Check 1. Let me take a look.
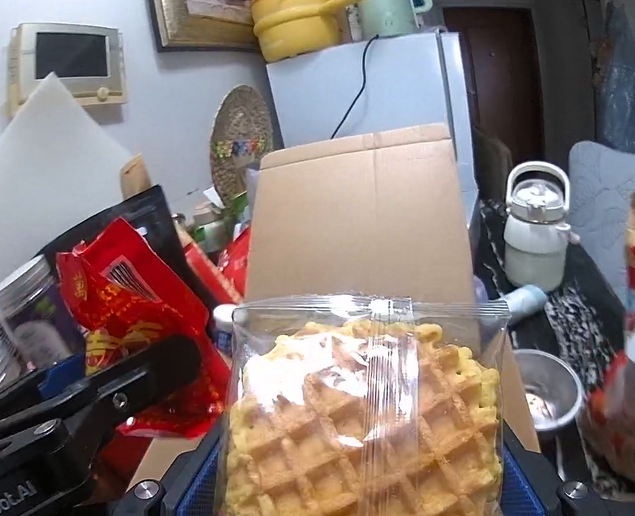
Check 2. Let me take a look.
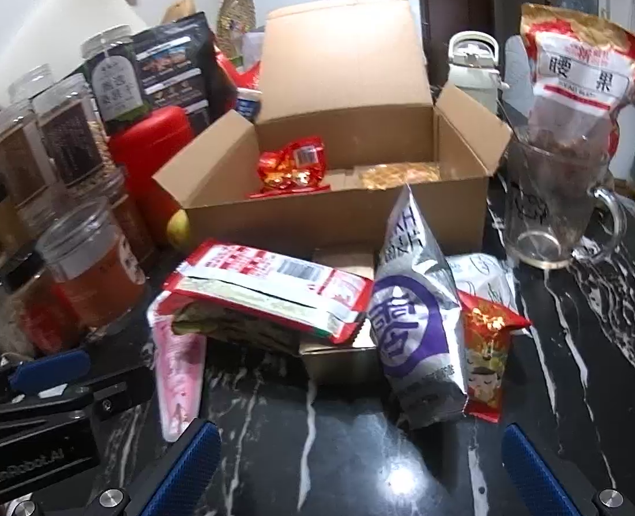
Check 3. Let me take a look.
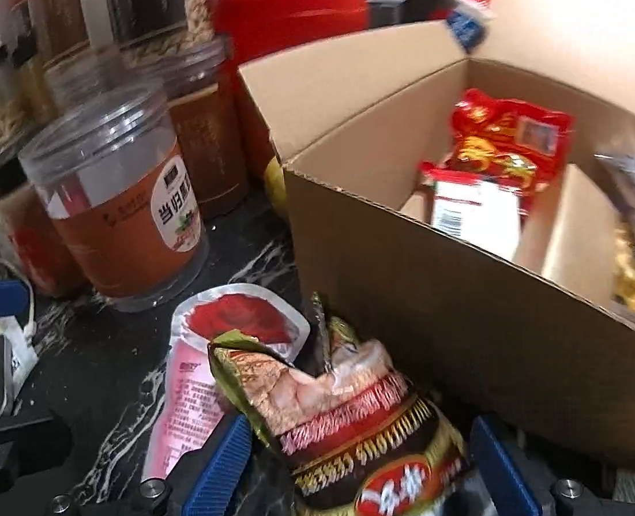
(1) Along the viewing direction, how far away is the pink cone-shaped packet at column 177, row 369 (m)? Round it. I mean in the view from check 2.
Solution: Depth: 0.24 m.
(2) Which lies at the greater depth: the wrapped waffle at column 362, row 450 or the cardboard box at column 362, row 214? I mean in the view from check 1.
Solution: The cardboard box is further.
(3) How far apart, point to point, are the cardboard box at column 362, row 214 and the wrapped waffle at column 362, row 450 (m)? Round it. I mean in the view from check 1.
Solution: Just about 0.29 m.
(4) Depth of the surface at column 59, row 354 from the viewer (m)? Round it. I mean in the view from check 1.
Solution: Roughly 0.22 m from the viewpoint.
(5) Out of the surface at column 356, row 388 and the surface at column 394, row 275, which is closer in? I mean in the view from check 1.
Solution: Looks like the surface at column 356, row 388.
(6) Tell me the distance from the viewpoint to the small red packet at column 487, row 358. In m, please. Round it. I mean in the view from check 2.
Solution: 0.17 m.
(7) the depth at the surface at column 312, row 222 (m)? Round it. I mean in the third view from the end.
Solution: I'd say 0.37 m.
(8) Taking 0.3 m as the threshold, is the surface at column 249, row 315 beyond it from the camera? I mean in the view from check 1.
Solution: Nope
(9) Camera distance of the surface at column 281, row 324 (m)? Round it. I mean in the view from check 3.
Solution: Approximately 0.16 m.
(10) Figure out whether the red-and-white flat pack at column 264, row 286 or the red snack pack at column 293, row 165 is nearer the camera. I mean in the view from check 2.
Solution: Pretty sure it's the red-and-white flat pack.
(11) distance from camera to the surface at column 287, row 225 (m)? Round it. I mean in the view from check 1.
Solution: Close to 0.38 m.
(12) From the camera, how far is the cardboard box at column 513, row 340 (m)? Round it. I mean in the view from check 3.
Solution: 0.09 m, roughly.
